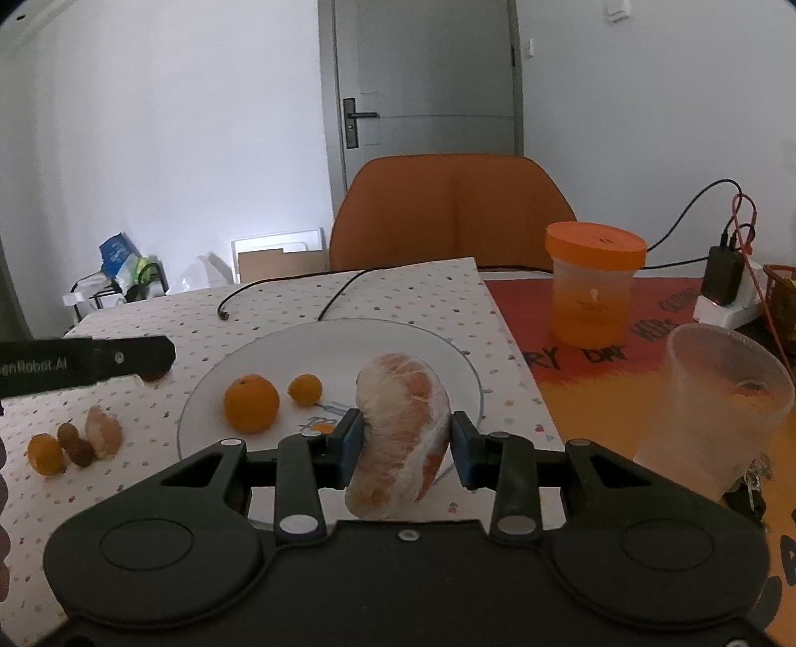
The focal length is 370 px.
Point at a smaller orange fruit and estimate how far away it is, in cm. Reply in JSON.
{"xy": [305, 388], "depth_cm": 26.0}
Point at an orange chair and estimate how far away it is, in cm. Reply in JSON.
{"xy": [453, 209], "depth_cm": 67.9}
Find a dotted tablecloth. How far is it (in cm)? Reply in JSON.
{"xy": [279, 309], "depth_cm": 42.6}
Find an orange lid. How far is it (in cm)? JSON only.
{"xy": [595, 246], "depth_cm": 27.3}
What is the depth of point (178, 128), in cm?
130.0
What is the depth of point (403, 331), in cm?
29.9
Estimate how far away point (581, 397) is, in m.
0.270
